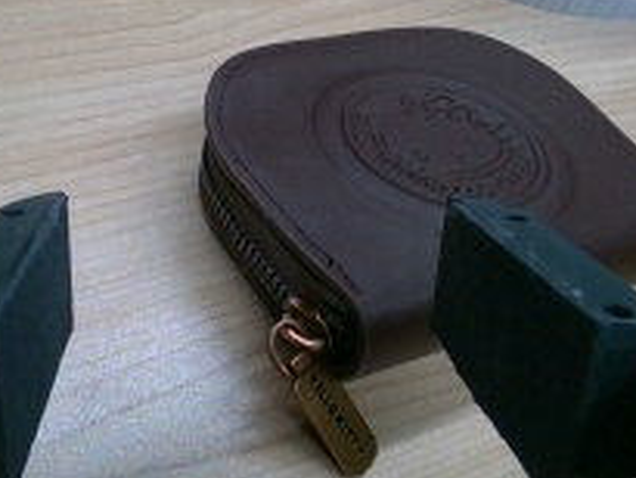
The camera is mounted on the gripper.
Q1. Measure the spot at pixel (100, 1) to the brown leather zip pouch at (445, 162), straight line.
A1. The distance of the spot at pixel (100, 1) from the brown leather zip pouch at (445, 162) is about 0.129m.

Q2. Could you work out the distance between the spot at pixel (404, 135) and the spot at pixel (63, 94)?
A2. A straight line from the spot at pixel (404, 135) to the spot at pixel (63, 94) would be 0.095m long.

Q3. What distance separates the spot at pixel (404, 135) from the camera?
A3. The distance from the camera to the spot at pixel (404, 135) comes out to 0.163m.

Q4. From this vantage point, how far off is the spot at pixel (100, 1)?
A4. The distance between the lens and the spot at pixel (100, 1) is 0.213m.

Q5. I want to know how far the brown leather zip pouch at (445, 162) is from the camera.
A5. The depth at the brown leather zip pouch at (445, 162) is 0.160m.

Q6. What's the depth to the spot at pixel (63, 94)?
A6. Seen from the camera, the spot at pixel (63, 94) lies at a depth of 0.181m.

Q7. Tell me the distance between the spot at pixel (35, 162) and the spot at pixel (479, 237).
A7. Between the spot at pixel (35, 162) and the spot at pixel (479, 237), the distance is 0.118m.

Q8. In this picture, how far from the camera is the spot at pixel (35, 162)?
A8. As far as I can tell, the spot at pixel (35, 162) is 0.163m from the camera.

